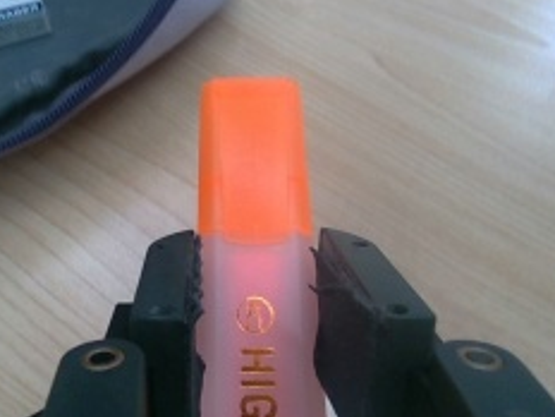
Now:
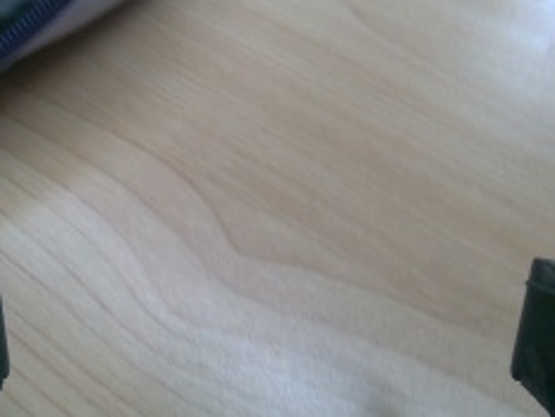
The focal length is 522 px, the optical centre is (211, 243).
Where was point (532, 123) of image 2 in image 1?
[531, 164]
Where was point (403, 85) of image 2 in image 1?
[417, 127]
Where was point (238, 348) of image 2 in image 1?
hidden
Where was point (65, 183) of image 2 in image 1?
[125, 213]
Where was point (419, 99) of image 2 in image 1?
[431, 141]
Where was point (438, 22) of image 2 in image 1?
[451, 69]
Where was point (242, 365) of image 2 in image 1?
hidden
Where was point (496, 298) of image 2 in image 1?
[491, 320]
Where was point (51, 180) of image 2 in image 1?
[113, 211]
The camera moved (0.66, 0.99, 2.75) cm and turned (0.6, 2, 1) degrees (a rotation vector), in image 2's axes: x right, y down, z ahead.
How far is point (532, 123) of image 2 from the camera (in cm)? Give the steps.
In image 1: (531, 164)
Lens distortion: small
Without the rotation = (531, 164) rotated by (-0.6, -2, -1) degrees = (505, 166)
Disparity in y = 166 - 123 = 43 px
Pixels from centre = 166 - 243 = -77 px
Depth = (focal length × move down - pixels from centre × move ahead) / disparity = (522 × 0.99 - (-77) × 2.75) / 43 = (516.78 - (-211.75)) / 43 = 728.53 / 43 = 16.9 cm
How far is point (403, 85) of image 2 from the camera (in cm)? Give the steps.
In image 1: (417, 127)
Lens distortion: small
Without the rotation = (417, 127) rotated by (-0.6, -2, -1) degrees = (394, 131)
Disparity in y = 131 - 85 = 46 px
Pixels from centre = 131 - 243 = -112 px
Depth = (focal length × move down - pixels from centre × move ahead) / disparity = (522 × 0.99 - (-112) × 2.75) / 46 = (516.78 - (-308)) / 46 = 824.78 / 46 = 17.9 cm
